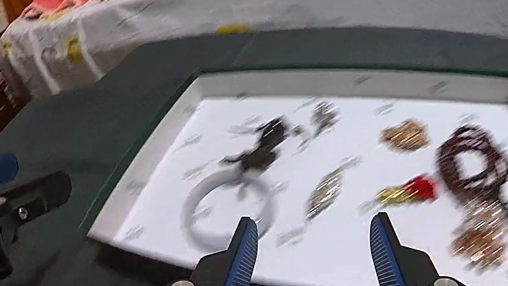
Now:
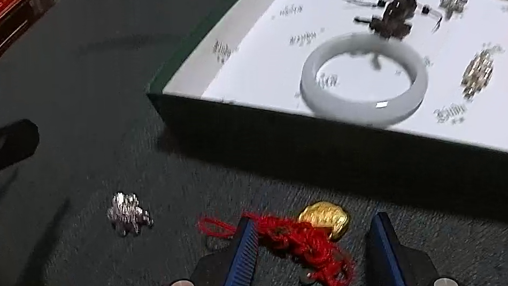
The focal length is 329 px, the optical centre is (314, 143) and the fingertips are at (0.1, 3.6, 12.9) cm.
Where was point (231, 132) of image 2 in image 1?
[130, 263]
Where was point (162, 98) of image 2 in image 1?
[87, 239]
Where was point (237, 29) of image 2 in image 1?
[148, 163]
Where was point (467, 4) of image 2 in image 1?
[339, 115]
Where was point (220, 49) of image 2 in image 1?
[135, 184]
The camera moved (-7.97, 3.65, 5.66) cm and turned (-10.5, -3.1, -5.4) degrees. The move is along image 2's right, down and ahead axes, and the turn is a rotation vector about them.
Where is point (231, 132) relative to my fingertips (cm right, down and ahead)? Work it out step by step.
Same point in image 1: (130, 263)
Lens distortion: too large to triangulate
Depth by eye ~ 14.5 cm
Right of the camera = (x - centre x) * depth / focal length = (231 - 314) * 14.5 / 329 = -3.7 cm
Down from the camera = (y - centre y) * depth / focal length = (132 - 143) * 14.5 / 329 = -0.5 cm
From the fingertips = (right, down, depth) - fingertips = (-3.7, -0.5, 14.5) - (0.1, 3.6, 12.9) = (-3.8, -4.1, 1.6) cm
Is that point where the fingertips would close? no
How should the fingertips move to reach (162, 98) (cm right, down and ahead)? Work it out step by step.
Same point in image 1: (87, 239)
Lens distortion: too large to triangulate
Depth by eye ~ 14.2 cm
Right of the camera ~ -7.2 cm
Down from the camera ~ -2.1 cm
From the fingertips = (right, down, depth) - fingertips = (-7.2, -2.1, 14.2) - (0.1, 3.6, 12.9) = (-7.3, -5.7, 1.3) cm
Is that point where the fingertips would close? no
